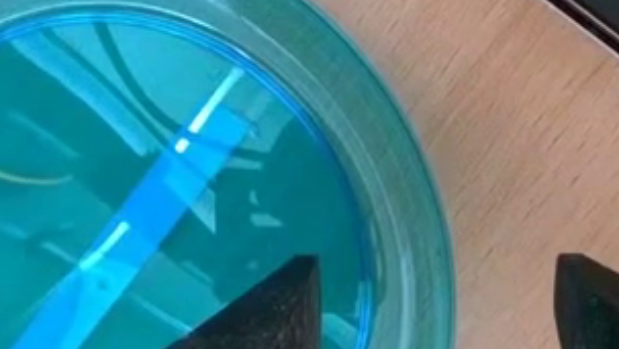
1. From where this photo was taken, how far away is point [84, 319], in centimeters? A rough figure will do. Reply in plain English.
The camera depth at point [84, 319] is 15 centimeters.
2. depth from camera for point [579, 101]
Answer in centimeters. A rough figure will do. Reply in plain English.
As far as I can tell, point [579, 101] is 13 centimeters from the camera.
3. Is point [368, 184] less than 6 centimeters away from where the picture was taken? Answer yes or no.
no
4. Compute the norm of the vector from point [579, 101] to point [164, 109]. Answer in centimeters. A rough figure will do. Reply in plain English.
The real-world distance between point [579, 101] and point [164, 109] is approximately 9 centimeters.
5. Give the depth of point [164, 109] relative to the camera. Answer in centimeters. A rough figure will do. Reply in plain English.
The camera sees point [164, 109] at a depth of 15 centimeters.
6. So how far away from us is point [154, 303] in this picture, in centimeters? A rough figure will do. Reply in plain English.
Point [154, 303] appears at a camera distance of 15 centimeters.
